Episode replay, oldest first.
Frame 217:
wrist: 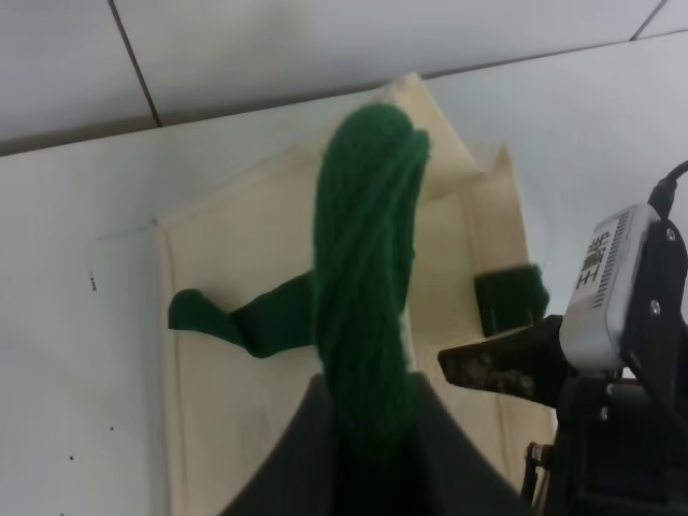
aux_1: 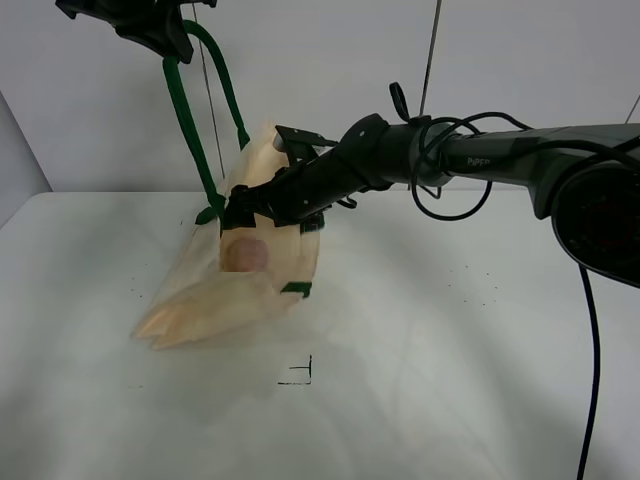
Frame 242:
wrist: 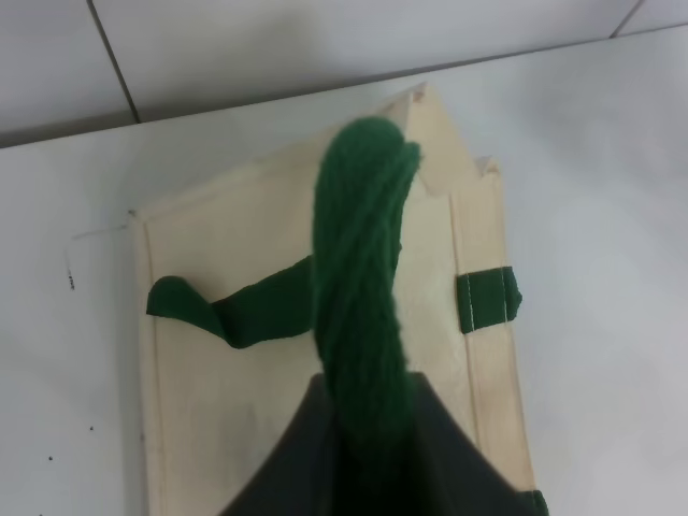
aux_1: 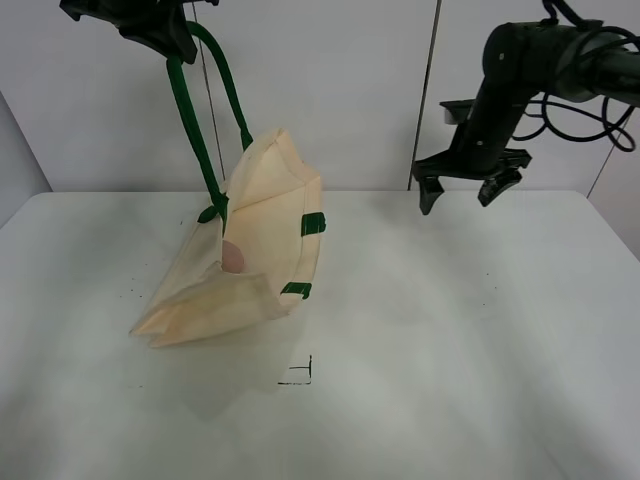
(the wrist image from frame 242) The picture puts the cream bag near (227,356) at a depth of 0.421 m.
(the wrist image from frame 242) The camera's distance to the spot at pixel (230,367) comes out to 0.419 m.
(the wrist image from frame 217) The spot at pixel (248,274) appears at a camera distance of 0.466 m.
